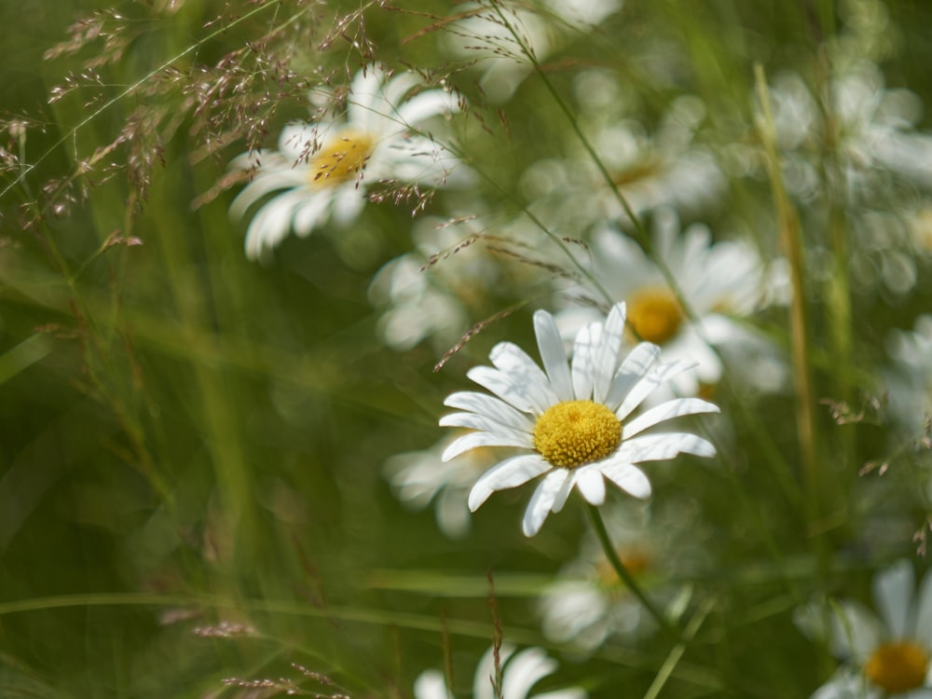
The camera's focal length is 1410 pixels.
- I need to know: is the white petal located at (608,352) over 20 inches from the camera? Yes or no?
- No
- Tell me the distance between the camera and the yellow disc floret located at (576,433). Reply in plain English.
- Along the camera's viewing axis, the yellow disc floret located at (576,433) is 9.3 inches out.
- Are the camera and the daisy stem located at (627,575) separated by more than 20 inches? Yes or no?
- No
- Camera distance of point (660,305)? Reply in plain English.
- Point (660,305) lies at roughly 13.0 inches from the camera.
